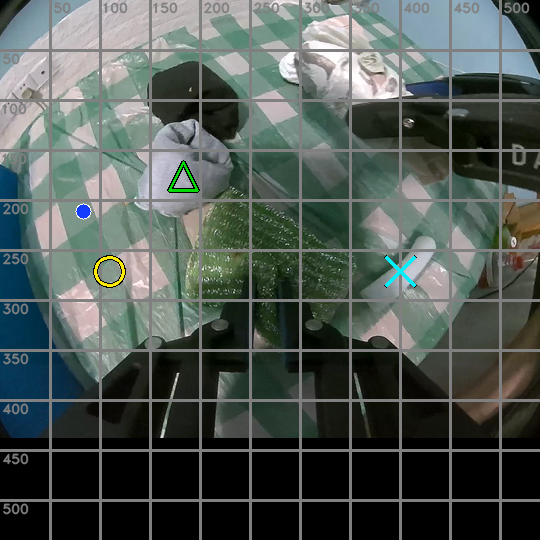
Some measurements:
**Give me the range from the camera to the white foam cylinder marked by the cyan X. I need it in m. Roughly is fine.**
0.12 m

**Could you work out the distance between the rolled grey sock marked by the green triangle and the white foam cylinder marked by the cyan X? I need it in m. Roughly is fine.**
0.14 m

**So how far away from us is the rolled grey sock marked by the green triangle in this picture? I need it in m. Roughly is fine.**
0.10 m

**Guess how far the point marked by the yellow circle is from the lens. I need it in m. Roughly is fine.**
0.11 m

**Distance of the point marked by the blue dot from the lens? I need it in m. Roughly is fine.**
0.12 m

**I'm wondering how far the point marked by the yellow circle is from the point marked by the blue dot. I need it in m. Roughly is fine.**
0.05 m

